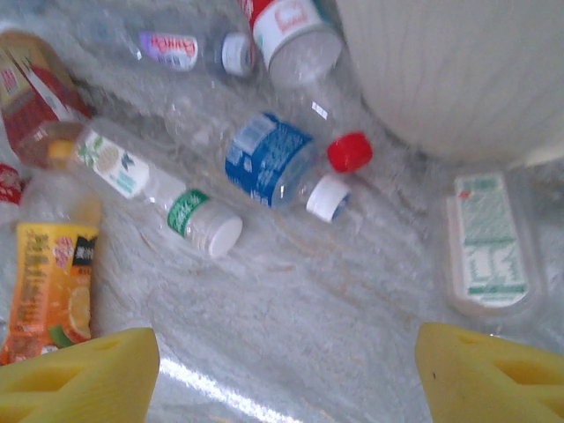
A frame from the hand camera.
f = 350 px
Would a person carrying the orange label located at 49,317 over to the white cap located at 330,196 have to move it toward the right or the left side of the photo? Right.
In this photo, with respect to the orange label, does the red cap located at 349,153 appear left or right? Right.
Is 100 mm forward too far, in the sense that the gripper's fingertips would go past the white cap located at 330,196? No.
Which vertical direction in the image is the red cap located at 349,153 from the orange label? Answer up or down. Up.
